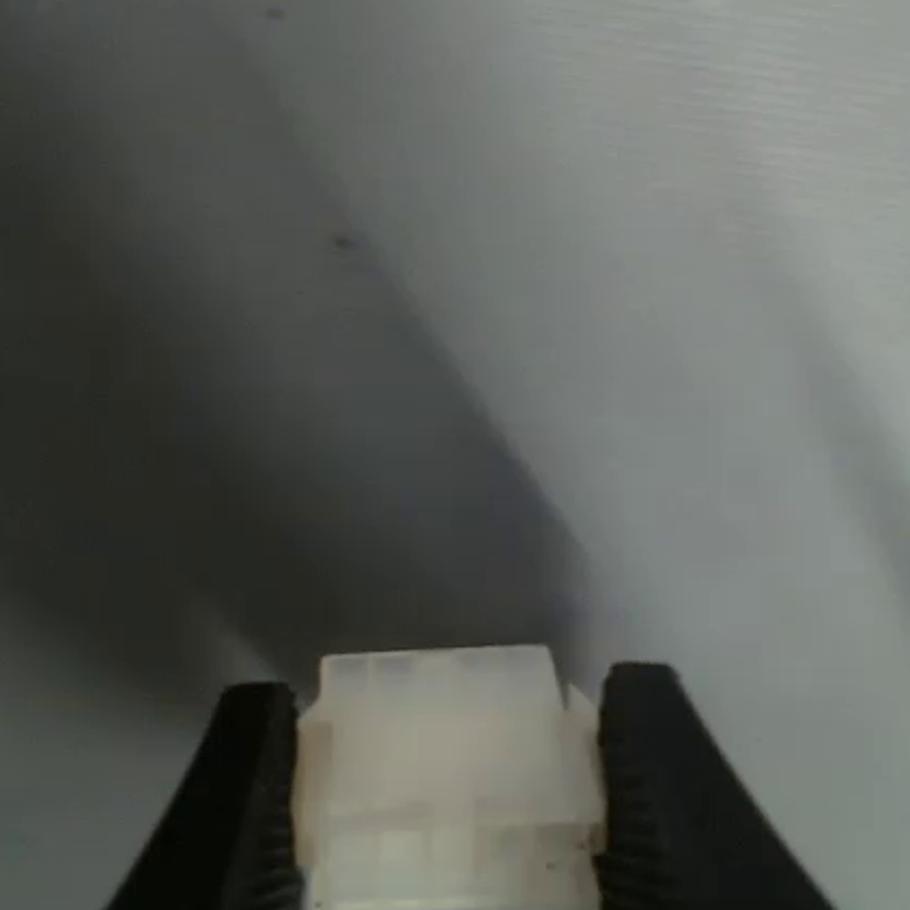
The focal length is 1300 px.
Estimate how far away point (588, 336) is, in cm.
12.4
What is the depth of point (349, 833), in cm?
11.0
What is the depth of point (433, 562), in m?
0.13
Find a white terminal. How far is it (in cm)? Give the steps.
Pixel: (448, 792)
Endpoints: (292, 793), (599, 777)
Apparent span = sqrt((599 - 292)**2 + (793 - 777)**2) = 307 px
Actual span ~ 2.6 cm
Depth = focal length * actual span / apparent span = 1300 * 2.6 / 307 = 11.0 cm
